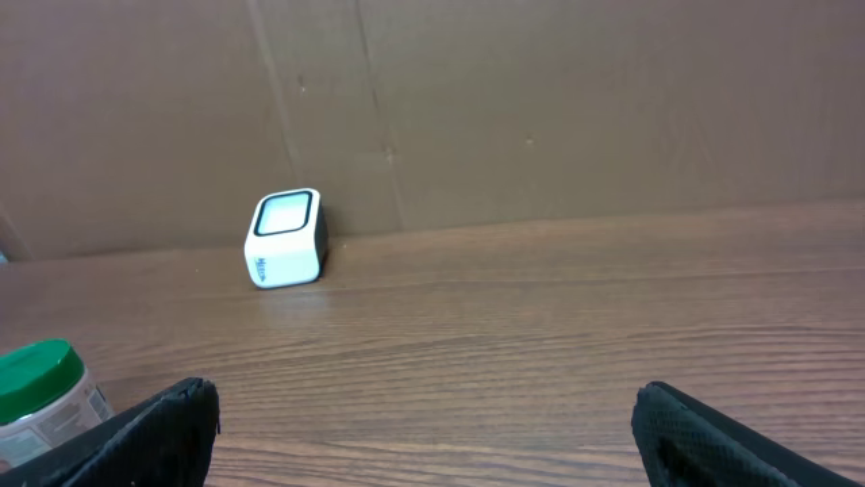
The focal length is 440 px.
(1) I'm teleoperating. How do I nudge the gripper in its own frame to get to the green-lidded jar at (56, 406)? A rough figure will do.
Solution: Left by 27cm / down by 17cm / forward by 17cm.
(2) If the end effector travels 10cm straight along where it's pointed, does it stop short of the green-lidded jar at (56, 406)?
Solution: Yep.
